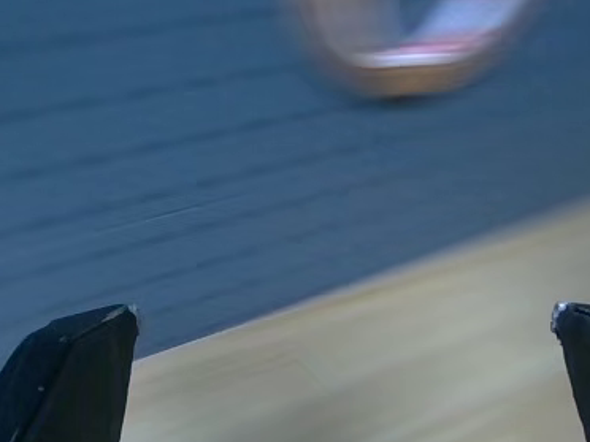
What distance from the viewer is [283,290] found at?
0.35m

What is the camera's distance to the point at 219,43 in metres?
0.24

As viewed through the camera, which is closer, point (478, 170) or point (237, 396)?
point (237, 396)

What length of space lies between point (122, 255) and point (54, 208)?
0.135 feet

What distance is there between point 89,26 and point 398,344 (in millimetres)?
224

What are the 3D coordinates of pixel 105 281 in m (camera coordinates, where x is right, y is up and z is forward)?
(-0.087, -0.028, 0.287)

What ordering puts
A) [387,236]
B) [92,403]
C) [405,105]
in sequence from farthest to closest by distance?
[387,236]
[405,105]
[92,403]

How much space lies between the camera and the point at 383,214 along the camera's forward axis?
1.149 ft

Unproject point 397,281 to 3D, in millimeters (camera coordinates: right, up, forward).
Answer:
(63, -37, 383)

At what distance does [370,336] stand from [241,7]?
19.1cm

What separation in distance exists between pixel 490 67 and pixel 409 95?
48 mm

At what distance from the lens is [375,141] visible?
313mm

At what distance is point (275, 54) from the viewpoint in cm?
25.6

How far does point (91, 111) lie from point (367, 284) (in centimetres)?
20.3

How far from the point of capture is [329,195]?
12.62 inches

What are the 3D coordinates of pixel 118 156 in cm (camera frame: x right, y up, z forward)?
(-7.0, 2.6, 25.2)

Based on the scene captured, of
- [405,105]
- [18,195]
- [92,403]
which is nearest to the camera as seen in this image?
[92,403]

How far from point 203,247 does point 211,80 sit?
87 millimetres

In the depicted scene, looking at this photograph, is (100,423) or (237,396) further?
(237,396)

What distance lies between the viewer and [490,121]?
34.4 centimetres

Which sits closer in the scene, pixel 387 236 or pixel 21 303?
pixel 21 303

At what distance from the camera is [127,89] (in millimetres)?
236

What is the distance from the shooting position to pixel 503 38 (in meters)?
0.31
